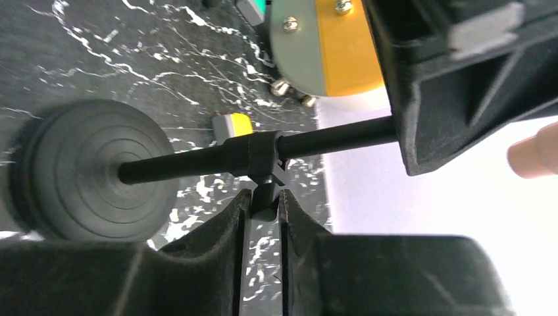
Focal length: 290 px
I need to know whether the yellow block at column 353, row 77 is less than 60 cm from the hand's fingertips. (yes/no)
Yes

